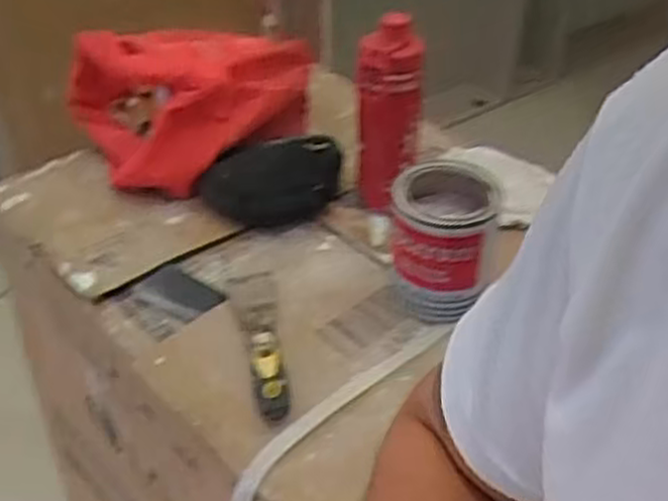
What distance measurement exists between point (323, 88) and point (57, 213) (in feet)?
1.283

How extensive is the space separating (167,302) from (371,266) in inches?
8.85

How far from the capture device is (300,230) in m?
0.961

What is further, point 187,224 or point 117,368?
point 187,224

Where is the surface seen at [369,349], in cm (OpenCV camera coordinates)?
(3.5, 9.8, 79.2)

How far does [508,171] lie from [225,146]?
35.5cm

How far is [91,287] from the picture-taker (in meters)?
0.874

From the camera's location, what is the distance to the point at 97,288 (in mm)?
875

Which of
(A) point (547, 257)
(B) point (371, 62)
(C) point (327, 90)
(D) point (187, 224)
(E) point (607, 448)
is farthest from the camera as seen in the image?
(C) point (327, 90)

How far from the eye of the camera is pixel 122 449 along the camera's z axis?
97.9cm

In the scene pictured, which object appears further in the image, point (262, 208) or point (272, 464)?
point (262, 208)

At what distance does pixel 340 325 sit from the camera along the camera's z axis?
0.816 metres

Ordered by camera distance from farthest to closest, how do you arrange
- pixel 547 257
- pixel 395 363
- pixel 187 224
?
1. pixel 187 224
2. pixel 395 363
3. pixel 547 257

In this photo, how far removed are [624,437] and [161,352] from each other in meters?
0.630

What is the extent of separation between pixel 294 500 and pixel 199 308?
267 mm

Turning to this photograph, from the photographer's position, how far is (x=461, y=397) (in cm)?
35.4

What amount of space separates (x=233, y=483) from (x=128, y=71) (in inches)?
23.53

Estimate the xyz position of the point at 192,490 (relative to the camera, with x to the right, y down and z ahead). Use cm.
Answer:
(-14.4, 24.4, 83.2)

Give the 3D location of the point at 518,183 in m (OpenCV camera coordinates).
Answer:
(0.231, -0.084, 0.994)

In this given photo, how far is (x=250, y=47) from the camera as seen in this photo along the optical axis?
43.06 inches

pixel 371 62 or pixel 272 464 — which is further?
pixel 371 62

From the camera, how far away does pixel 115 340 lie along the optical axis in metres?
0.835

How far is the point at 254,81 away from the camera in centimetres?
106.2
